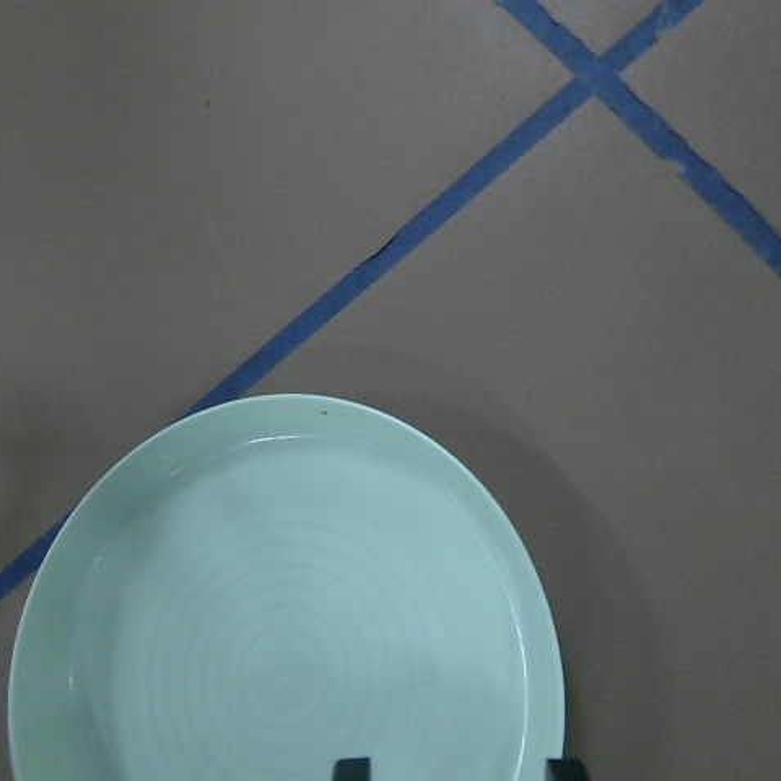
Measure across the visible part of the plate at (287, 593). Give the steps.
Real size ≈ 17.5 cm
Opposite edges: (33, 588), (541, 588)
Apparent size = 541 - 33 = 508 px
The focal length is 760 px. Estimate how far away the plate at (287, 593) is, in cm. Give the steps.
Depth = focal length · real size / apparent size = 760 · 17.5 / 508 = 26.2 cm
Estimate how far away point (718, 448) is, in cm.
23.1
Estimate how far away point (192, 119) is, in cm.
30.9
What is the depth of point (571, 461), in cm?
24.2
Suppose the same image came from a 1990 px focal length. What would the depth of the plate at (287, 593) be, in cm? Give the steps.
Depth = focal length · real size / apparent size = 1990 · 17.5 / 508 = 68.6 cm
